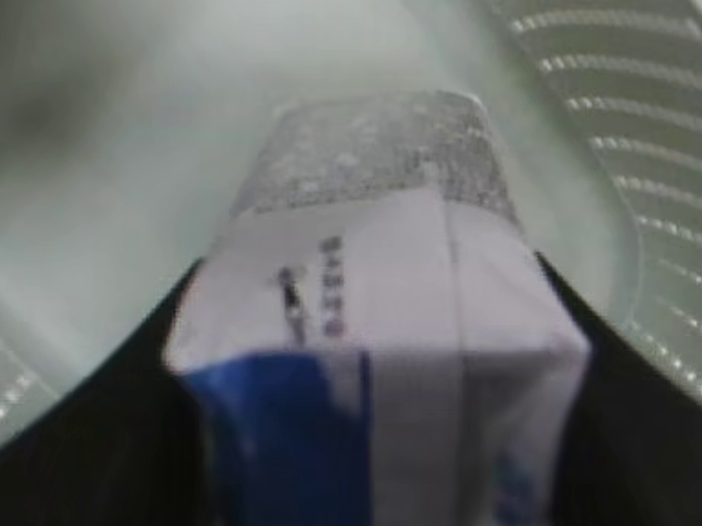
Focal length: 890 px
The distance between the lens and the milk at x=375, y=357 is 83 mm.
